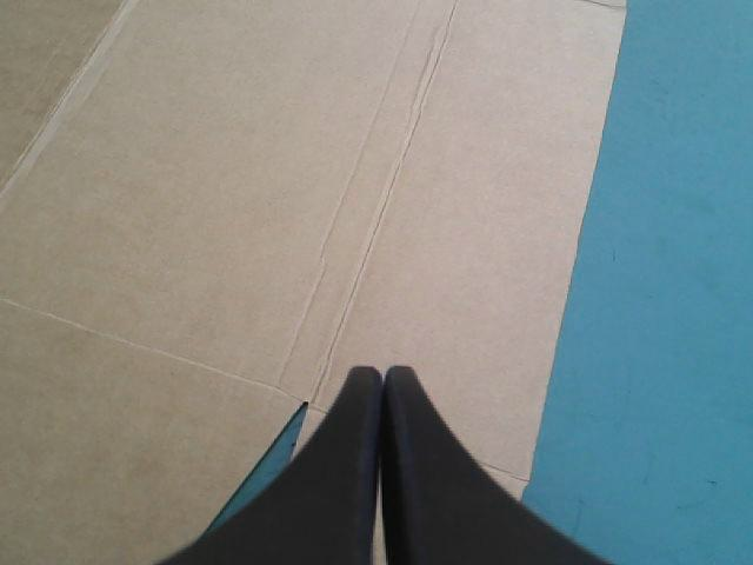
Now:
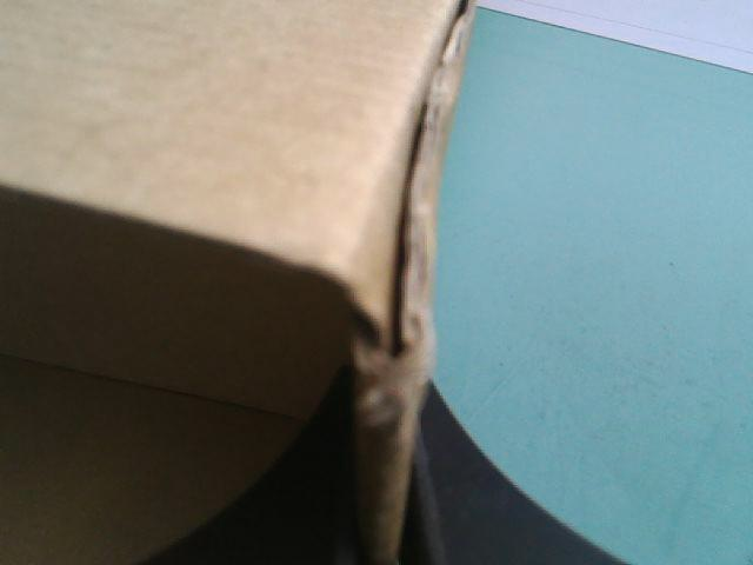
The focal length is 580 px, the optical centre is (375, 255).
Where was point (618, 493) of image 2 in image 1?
[511, 36]
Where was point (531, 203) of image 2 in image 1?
out of view
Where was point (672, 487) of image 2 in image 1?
[550, 31]
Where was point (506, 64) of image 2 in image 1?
out of view
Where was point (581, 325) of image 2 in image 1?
out of view
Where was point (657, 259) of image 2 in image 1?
out of view
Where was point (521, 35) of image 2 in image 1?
out of view
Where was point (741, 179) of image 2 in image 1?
out of view
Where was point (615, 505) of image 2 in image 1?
[508, 42]
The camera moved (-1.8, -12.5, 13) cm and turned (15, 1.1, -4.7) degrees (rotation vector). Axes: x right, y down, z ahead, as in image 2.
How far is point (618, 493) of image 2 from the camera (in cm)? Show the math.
Match in image 1: (511, 36)
Lens distortion: small
Without the rotation = (511, 36) rotated by (-15, -1.1, 4.7) degrees = (502, 208)
Disparity in y = 208 - 493 = -285 px
Pixels from centre = 208 - 255 = -47 px
Depth = (focal length * move down - pixels from centre * move ahead) / disparity = (580 * (-12.5) - (-47) * 13) / (-285) = (-7250 - (-611)) / (-285) = -6639 / (-285) = 23.3 cm
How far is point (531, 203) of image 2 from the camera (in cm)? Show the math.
Match in image 1: out of view, so can't triangulate
Depth by eye ~ 33.4 cm
